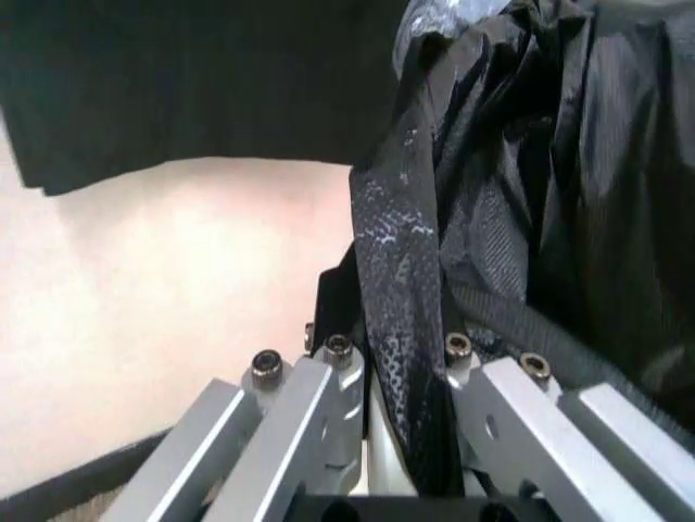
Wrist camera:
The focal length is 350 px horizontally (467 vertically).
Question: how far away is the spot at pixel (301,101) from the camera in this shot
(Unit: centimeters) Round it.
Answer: 30

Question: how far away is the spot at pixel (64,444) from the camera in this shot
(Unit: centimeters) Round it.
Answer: 40

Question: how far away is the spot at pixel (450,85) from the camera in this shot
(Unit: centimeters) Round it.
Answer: 13

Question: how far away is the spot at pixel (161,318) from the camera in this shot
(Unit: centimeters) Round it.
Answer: 38

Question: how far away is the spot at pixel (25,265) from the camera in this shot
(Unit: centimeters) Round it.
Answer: 29

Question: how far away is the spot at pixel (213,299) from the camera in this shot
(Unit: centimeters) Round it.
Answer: 41

